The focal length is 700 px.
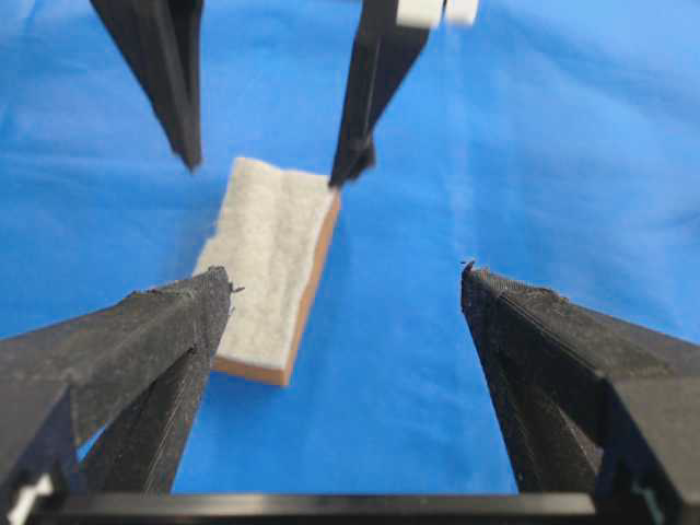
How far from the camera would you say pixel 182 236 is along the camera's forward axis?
393 millimetres

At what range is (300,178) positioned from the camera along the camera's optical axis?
365mm

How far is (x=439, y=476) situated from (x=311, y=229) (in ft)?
0.44

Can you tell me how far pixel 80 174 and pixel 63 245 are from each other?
0.05m

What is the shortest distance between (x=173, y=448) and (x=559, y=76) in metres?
0.41

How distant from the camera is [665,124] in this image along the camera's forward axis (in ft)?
1.47

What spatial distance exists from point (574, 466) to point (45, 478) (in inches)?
3.43

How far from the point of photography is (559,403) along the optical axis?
0.11m

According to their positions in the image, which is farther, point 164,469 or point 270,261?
point 270,261

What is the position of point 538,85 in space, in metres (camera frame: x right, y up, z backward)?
(0.132, 0.113, -0.457)

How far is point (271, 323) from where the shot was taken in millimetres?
327

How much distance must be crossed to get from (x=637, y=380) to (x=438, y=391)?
0.872 feet

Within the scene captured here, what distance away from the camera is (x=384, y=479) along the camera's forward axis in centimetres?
33.1

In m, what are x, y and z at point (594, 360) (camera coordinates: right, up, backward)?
(0.037, -0.015, -0.099)

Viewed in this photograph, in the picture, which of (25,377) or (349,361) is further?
(349,361)

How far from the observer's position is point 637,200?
0.42 metres

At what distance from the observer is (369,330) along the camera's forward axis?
1.204 feet

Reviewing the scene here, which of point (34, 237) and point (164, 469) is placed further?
point (34, 237)

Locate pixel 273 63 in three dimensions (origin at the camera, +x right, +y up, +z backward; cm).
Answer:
(-4.1, 12.4, -44.5)

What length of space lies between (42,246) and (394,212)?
0.649 feet

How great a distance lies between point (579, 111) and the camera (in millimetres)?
452

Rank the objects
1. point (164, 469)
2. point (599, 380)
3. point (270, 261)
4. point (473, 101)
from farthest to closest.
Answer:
point (473, 101) → point (270, 261) → point (164, 469) → point (599, 380)

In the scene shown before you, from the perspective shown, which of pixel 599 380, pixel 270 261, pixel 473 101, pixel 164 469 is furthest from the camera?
pixel 473 101
